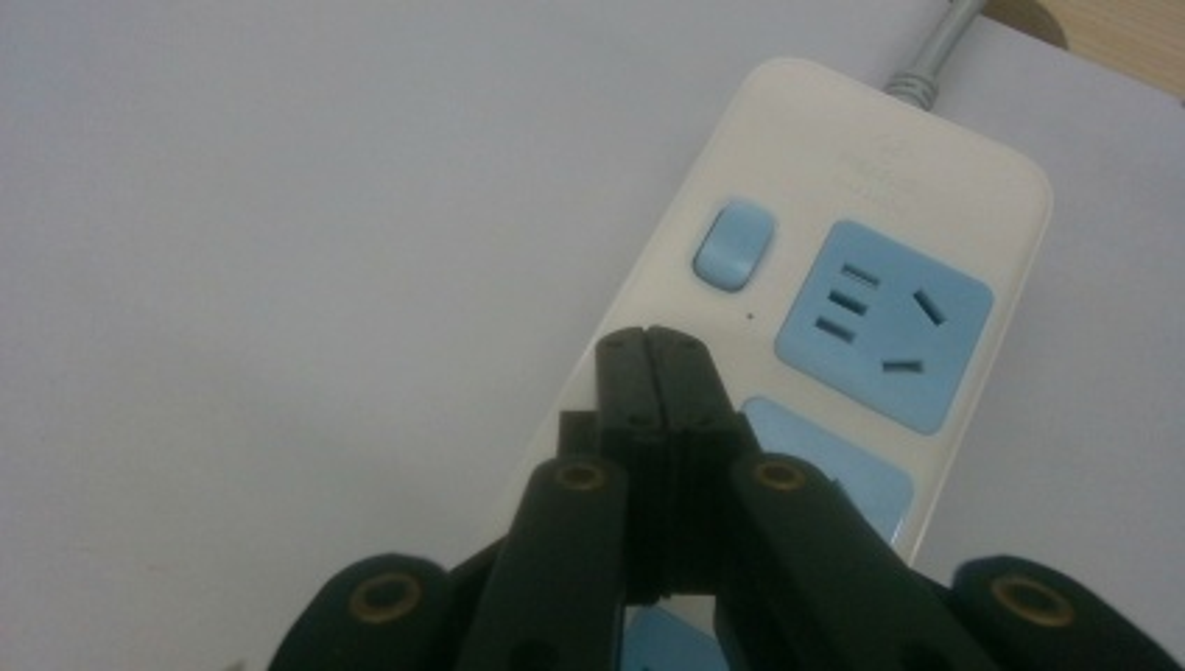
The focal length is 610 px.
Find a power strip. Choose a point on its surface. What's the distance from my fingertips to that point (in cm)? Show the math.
Where the fingertips would meet: pixel (639, 370), depth ~ 11.2 cm
Power strip: pixel (837, 258), depth ~ 12.3 cm
Ahead = object depth - fingertip depth = 12.3 - 11.2 = 1.1 cm
Right of the fingertips ~ 4.1 cm
Down from the fingertips ~ -2.2 cm
Total distance = sqrt(ahead**2 + right**2 + down**2) = sqrt(1.1**2 + 4.1**2 + (-2.2)**2) = 4.8 cm
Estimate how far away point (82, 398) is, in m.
0.149
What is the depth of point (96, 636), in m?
0.134
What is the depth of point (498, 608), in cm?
5.2
